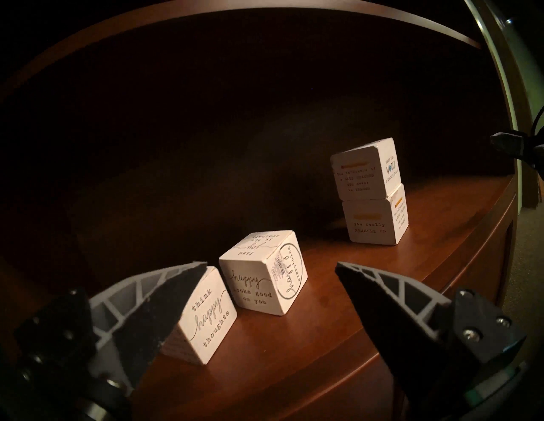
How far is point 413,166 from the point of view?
0.593 meters

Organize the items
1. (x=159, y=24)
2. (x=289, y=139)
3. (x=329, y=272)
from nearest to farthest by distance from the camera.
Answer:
(x=159, y=24), (x=329, y=272), (x=289, y=139)

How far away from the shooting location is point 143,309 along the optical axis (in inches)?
2.65

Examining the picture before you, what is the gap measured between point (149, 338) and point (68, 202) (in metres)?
0.415

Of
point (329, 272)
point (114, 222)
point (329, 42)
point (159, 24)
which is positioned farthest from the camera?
point (114, 222)

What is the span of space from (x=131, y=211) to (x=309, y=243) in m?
0.340

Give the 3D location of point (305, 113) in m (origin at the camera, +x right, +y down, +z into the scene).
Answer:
(0.078, -0.217, 0.453)

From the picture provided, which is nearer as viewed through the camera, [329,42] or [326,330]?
[326,330]

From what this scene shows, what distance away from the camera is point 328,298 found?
0.237 m

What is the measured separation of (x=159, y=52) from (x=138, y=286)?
0.181 metres

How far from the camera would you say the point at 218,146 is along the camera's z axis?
1.312 ft

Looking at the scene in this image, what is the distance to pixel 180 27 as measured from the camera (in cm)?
12.6

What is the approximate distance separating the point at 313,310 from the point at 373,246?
149 millimetres

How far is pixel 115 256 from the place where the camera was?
1.177 feet

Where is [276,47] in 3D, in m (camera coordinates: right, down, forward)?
(0.007, -0.176, 0.205)

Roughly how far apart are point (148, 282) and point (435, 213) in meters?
0.426

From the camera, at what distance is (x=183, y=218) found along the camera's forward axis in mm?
395

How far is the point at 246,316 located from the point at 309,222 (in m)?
0.290

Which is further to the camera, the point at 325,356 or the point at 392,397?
the point at 392,397

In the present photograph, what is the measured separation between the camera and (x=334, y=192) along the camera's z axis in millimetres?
506

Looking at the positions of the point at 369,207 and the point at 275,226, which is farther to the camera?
the point at 275,226

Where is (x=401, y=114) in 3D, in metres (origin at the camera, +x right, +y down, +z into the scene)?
(0.382, -0.276, 0.553)

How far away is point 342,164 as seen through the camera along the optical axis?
303mm
